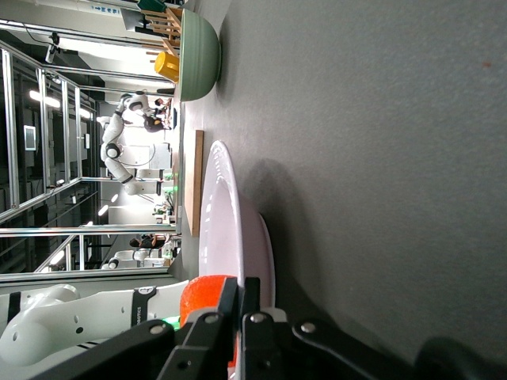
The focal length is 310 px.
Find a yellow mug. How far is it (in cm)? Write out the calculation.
Position in the image: (166, 62)
Edges: (164, 76), (174, 56)
Span in pixels = √((174 - 164)² + (76 - 56)²) = 22 px
Actual span ≈ 6.4 cm
Distance = focal length × actual span / span in pixels = 310 × 6.4 / 22 = 90.2 cm
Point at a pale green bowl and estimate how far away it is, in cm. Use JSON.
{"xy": [200, 49], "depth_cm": 41.7}
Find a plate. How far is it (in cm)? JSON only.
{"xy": [243, 251], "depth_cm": 16.3}
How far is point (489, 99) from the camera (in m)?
0.073
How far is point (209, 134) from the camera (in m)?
0.548
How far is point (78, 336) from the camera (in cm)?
68.6
